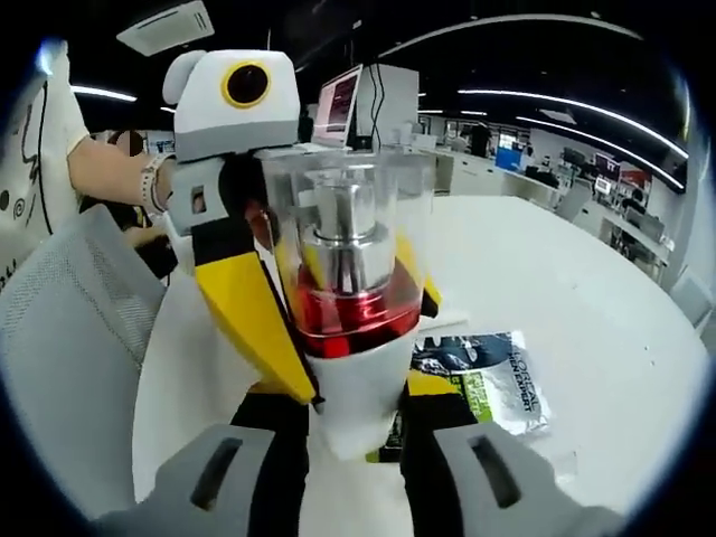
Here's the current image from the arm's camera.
point (499, 327)–the printed sachet located at (480, 375) distance	0.078 m.
camera-to-printed sachet located at (480, 375) distance	0.164 m.
camera depth of point (511, 163)	1.967 m.
point (502, 395) distance from lens	0.143 m.
far object point (413, 356) vs point (545, 275)	Point (545, 275).
d(point (413, 356), point (545, 275))	0.294 m.
point (521, 433) depth value	0.111 m.
